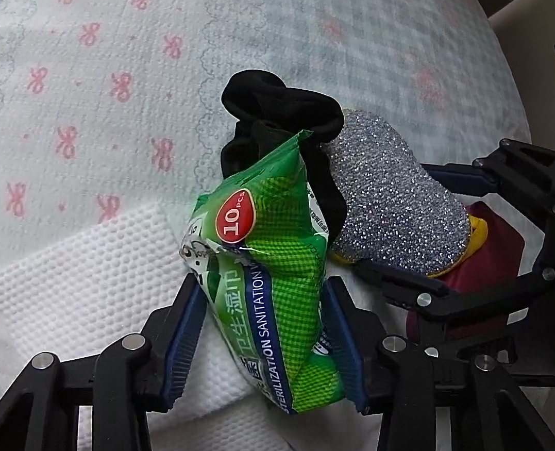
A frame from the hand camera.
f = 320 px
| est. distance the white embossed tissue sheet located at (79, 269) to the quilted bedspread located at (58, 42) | 0.121 meters |
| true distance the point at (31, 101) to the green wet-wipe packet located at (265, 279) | 0.140 meters |
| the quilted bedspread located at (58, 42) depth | 0.118 meters |
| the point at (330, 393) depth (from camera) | 0.100 meters |
